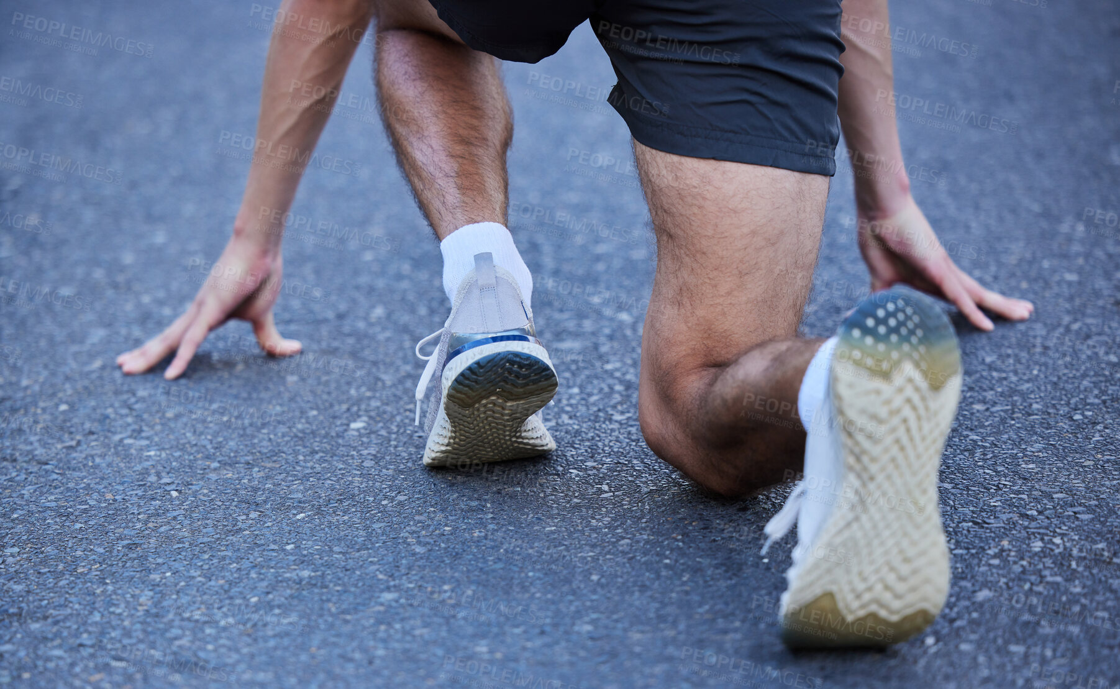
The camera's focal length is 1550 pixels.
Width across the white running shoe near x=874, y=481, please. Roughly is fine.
Roughly 10 cm.
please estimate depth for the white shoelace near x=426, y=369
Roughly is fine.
Roughly 148 cm.
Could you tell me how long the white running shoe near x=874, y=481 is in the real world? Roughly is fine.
Roughly 27 cm.
